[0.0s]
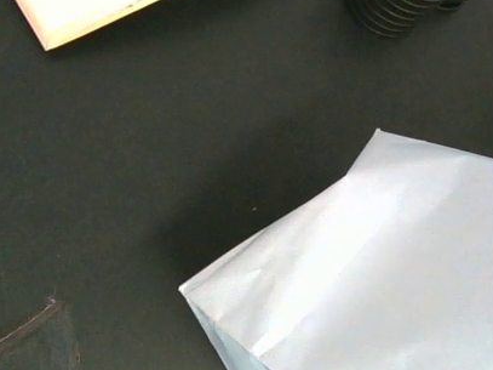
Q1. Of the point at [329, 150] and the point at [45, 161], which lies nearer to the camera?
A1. I'd say the point at [45, 161].

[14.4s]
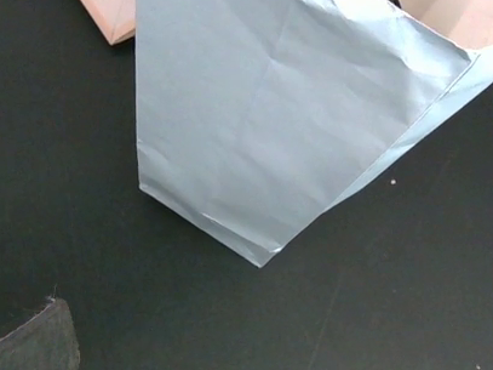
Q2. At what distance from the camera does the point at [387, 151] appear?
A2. It's roughly 0.178 m from the lens.

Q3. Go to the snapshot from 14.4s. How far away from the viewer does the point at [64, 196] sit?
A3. I'd say 0.369 m.

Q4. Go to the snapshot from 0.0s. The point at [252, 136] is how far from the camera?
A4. Looks like 0.422 m.

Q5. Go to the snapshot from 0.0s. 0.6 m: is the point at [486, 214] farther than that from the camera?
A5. No.

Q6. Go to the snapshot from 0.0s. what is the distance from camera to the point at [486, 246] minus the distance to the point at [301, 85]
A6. Something like -0.190 m.

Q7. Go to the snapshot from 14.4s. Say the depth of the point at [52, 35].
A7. Roughly 0.433 m from the viewpoint.

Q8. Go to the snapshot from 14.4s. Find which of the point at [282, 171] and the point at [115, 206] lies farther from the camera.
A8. The point at [115, 206] is further.

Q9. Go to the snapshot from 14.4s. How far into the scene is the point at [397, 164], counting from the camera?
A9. Depth: 0.425 m.

